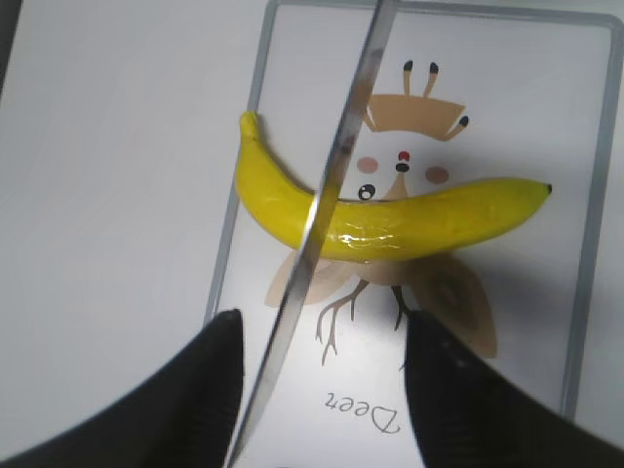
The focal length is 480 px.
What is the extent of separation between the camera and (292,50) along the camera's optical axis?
31.7 centimetres

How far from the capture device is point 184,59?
34.0 centimetres

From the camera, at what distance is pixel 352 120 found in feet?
0.997

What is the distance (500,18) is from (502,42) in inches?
0.63

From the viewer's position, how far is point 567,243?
272 millimetres

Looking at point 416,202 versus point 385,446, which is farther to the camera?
point 385,446

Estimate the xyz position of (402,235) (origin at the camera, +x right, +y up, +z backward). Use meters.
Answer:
(0.047, -0.009, -0.255)

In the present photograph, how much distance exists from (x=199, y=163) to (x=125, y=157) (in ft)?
0.189

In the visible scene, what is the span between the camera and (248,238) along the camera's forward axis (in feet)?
1.021

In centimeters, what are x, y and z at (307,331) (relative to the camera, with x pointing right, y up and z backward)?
(-0.4, -7.0, -29.7)

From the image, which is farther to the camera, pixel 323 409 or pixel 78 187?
pixel 78 187

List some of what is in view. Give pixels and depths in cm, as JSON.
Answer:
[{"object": "blade", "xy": [331, 186], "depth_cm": 29.9}, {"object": "banana", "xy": [409, 224], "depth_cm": 25.4}]

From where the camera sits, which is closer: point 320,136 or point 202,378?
point 202,378

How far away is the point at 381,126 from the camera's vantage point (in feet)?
0.983

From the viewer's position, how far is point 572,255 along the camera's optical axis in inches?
10.66

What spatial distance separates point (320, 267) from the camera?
300 millimetres

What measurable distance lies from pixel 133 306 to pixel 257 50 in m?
0.195

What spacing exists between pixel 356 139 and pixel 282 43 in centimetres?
8.4
